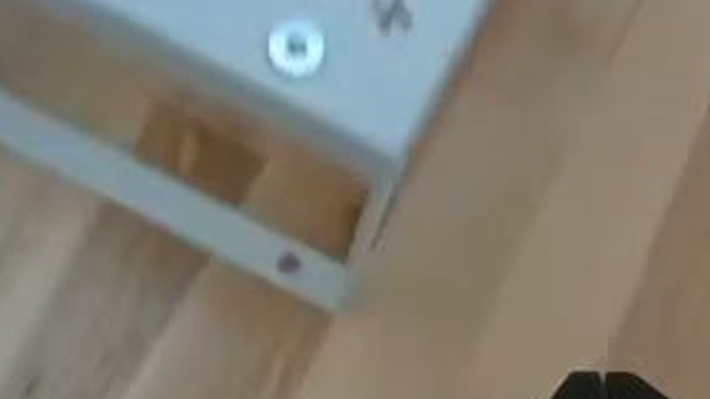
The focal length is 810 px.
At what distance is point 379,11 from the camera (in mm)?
158

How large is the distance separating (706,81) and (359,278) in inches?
6.54

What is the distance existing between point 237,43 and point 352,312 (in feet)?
0.466

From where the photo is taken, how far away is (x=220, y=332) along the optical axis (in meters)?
0.273

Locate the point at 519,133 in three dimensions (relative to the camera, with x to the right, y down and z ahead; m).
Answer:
(0.062, -0.025, 0.304)

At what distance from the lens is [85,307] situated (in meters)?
0.273

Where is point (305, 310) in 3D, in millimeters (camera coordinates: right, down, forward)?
(-16, 37, 276)

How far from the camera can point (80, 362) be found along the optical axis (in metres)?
0.267

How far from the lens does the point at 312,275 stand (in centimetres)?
27.9

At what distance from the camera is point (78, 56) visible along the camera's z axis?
0.989 feet

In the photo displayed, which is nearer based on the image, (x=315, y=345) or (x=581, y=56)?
(x=315, y=345)

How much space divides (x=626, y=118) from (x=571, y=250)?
61mm

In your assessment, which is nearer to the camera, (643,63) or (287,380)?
(287,380)

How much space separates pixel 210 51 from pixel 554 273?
17.3 cm

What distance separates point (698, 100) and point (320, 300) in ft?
0.567

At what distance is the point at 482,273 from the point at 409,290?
0.027m

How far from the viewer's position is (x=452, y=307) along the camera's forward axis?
11.02 inches

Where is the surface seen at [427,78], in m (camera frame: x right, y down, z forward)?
(0.014, -0.022, 0.154)

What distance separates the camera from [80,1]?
0.155m

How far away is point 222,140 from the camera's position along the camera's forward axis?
0.970 feet
